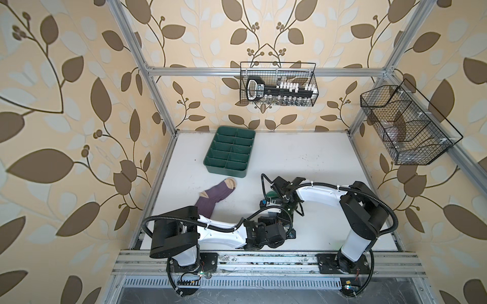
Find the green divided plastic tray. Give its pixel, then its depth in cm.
(229, 152), 103.8 cm
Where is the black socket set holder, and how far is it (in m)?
(283, 93), 0.847 m
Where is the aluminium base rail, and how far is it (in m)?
(131, 271), 0.736 m
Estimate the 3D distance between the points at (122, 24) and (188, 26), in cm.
26.3
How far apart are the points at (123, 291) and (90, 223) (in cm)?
29.5
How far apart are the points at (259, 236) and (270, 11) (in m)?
0.863
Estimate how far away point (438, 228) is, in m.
0.687
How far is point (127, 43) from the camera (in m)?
0.822
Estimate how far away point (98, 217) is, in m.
0.664
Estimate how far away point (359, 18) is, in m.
0.772
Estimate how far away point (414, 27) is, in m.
0.766
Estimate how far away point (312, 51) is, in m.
0.872
